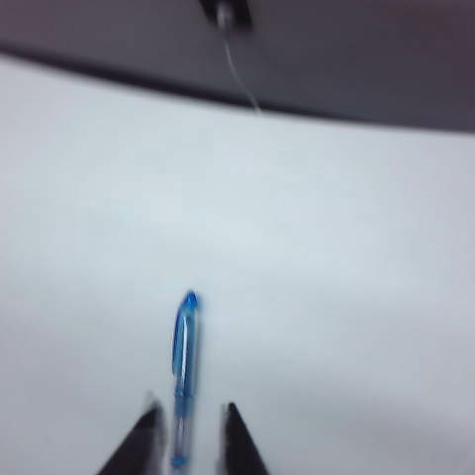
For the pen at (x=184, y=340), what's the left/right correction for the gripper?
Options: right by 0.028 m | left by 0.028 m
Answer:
left by 0.028 m
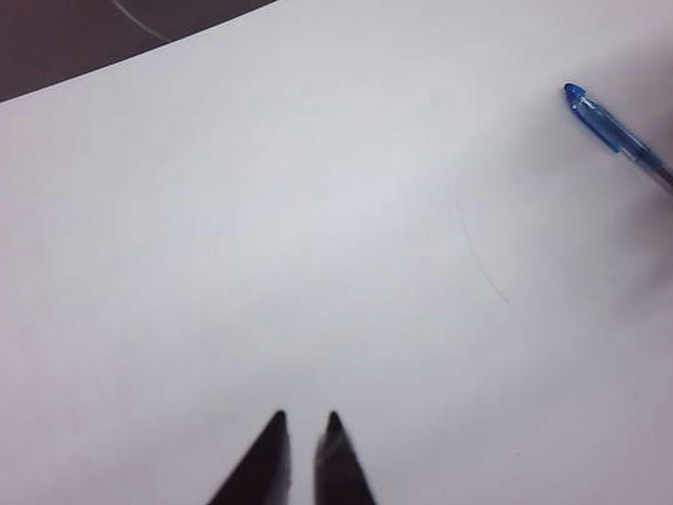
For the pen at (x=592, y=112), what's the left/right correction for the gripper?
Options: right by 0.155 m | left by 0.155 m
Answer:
right by 0.155 m
